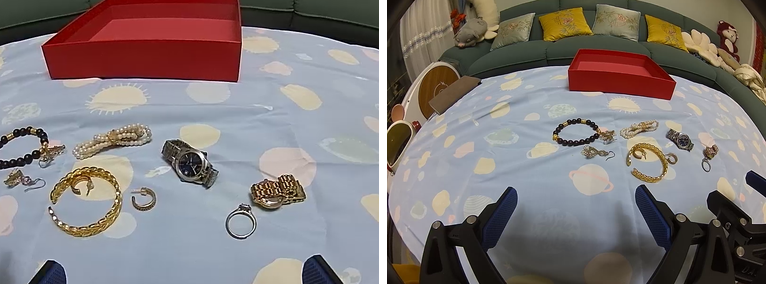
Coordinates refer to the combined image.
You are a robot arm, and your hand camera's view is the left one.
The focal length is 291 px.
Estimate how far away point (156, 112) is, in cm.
26.7
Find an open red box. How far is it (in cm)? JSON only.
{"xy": [144, 58], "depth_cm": 30.3}
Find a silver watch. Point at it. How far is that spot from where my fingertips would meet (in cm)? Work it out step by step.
Where the fingertips would meet: pixel (183, 254), depth ≈ 12.9 cm
Silver watch: pixel (191, 162), depth ≈ 21.5 cm
Forward = object depth − fingertip depth = 21.5 − 12.9 = 8.6 cm
Right of the fingertips ≈ 0.6 cm
Down from the fingertips ≈ -4.5 cm
Straight-line distance = √(forward² + right² + down²) = √(8.6² + 0.6² + (-4.5)²) = 9.7 cm
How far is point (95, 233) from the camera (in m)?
0.188
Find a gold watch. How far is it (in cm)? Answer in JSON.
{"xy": [278, 192], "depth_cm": 19.3}
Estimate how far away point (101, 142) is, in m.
0.241
